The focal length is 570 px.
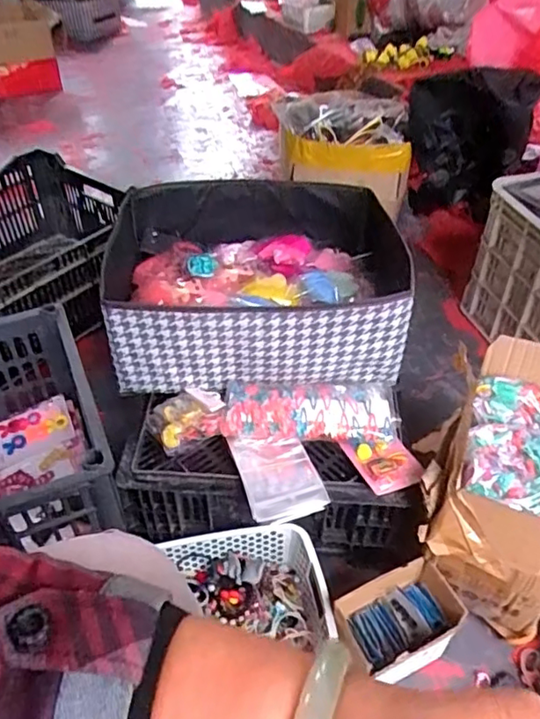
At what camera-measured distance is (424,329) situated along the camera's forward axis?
1329mm

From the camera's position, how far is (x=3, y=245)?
4.967ft

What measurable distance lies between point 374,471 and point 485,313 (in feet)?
2.04

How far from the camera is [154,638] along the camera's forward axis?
246 mm

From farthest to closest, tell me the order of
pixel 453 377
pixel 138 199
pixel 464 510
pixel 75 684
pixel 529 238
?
pixel 453 377, pixel 529 238, pixel 138 199, pixel 464 510, pixel 75 684

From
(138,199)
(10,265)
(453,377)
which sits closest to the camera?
(138,199)

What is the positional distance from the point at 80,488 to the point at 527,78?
122.5cm

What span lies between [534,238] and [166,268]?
653 millimetres

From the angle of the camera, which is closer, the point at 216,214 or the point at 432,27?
the point at 216,214

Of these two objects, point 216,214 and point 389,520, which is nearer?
point 389,520

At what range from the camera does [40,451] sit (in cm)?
90.3

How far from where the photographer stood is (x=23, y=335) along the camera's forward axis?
891mm

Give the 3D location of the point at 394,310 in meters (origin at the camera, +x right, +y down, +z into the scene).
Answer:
(0.160, -0.063, 0.736)

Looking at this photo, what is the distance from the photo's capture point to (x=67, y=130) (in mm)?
2164

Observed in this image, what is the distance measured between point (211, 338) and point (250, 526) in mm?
268

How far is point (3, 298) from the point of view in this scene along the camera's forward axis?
105.7 cm

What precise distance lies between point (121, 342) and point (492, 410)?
0.52 metres

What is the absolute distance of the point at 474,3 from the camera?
207.7 cm

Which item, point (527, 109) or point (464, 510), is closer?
point (464, 510)

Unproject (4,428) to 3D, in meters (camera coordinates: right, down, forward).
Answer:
(-0.433, 0.113, 0.937)

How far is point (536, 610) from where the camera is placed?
712 mm

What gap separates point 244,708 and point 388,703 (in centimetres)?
5.7

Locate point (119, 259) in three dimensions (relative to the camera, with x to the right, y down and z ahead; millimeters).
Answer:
(-249, -165, 947)
